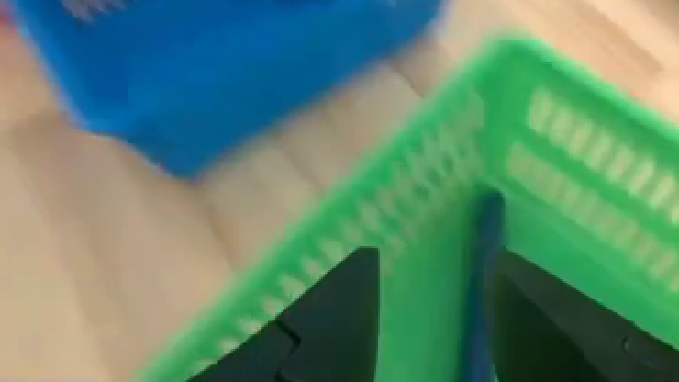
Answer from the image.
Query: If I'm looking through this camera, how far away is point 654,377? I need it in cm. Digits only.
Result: 6.0
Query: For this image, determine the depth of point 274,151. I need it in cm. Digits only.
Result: 22.6
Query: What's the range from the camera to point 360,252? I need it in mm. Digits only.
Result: 103
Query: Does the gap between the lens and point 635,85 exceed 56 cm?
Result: no
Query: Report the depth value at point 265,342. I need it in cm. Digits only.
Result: 7.1
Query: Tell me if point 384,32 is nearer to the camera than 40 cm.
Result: yes
